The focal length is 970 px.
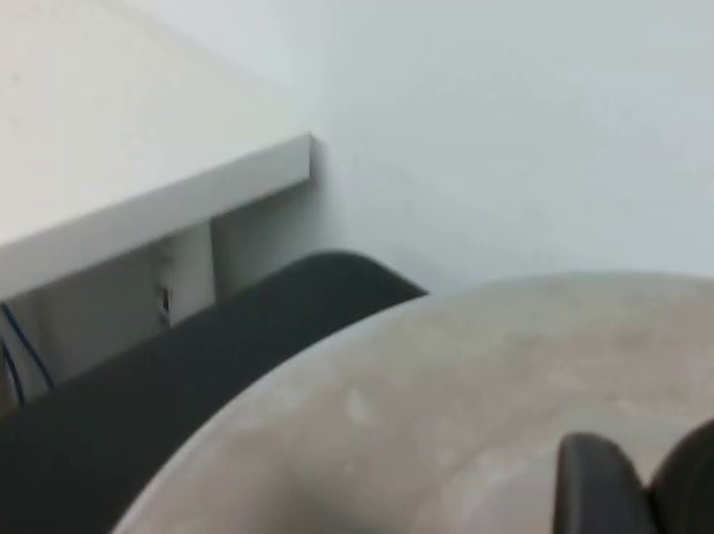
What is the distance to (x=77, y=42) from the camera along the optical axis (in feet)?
2.339

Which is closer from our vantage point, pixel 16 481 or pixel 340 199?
pixel 16 481

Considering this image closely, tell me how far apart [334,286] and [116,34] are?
12.35 inches

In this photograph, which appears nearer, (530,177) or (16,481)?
(16,481)

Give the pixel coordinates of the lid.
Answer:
(389, 449)

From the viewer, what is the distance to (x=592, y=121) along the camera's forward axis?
46.8 cm

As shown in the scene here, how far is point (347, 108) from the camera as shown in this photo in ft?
1.972

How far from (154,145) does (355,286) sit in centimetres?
16.7

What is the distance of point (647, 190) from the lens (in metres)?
0.460

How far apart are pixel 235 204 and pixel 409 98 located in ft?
0.460

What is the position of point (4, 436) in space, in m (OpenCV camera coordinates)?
(-0.155, 0.075, 0.438)

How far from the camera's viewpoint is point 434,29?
0.522 metres

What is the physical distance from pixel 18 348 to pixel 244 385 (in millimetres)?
715

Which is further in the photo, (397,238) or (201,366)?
(397,238)

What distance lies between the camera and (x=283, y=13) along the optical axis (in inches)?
23.99

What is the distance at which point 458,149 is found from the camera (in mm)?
545

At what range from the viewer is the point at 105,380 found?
46.9 cm

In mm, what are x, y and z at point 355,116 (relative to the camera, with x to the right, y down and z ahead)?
(-1, -93, 599)
